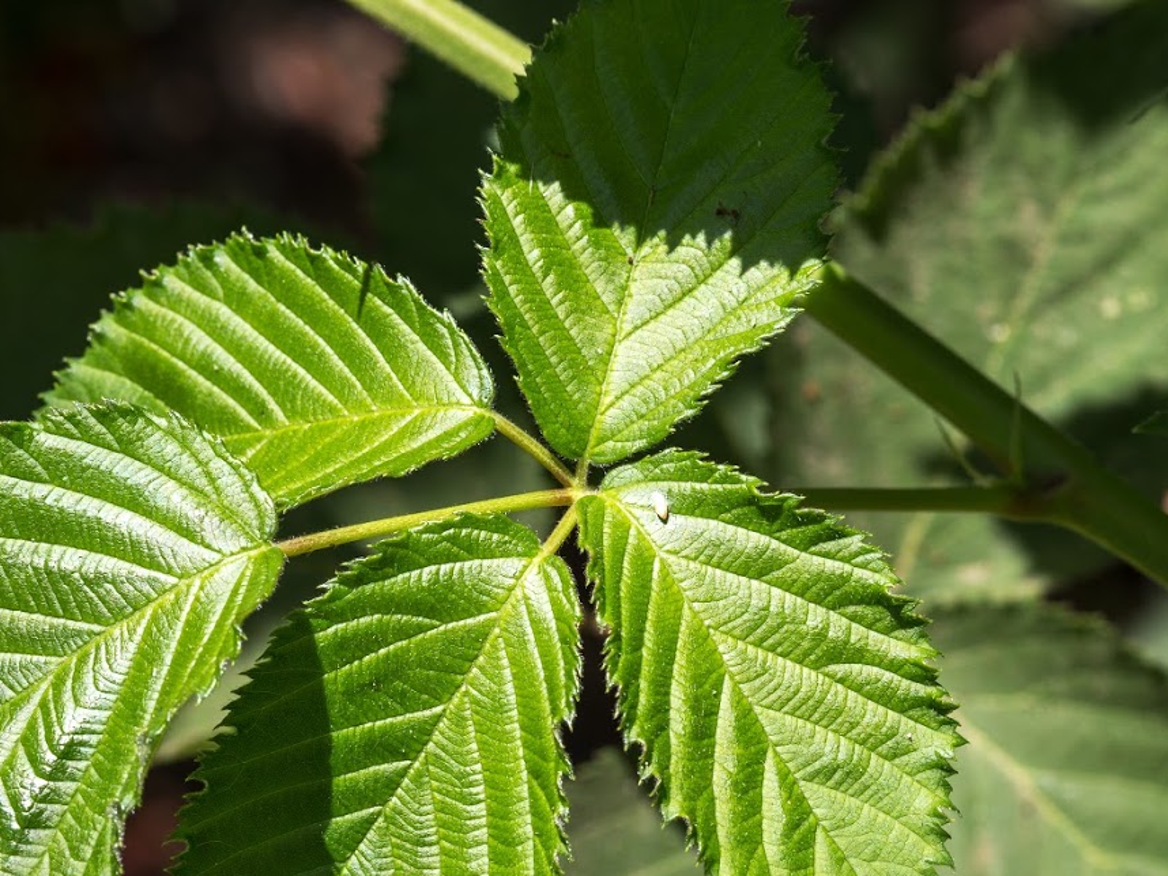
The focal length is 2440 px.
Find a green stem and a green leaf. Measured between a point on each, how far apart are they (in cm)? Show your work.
Green stem: pixel (430, 517), depth: about 23.7 cm
Green leaf: pixel (375, 805), depth: about 23.3 cm
Offset across the image: about 2.8 cm
Depth offset = 23.7 - 23.3 = 0.4 cm
Distance = sqrt(offset across the image^2 + depth offset^2) = sqrt(2.8^2 + 0.4^2) = 2.8 cm
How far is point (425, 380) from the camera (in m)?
0.245
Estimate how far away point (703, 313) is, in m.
0.241
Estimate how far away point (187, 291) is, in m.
0.251
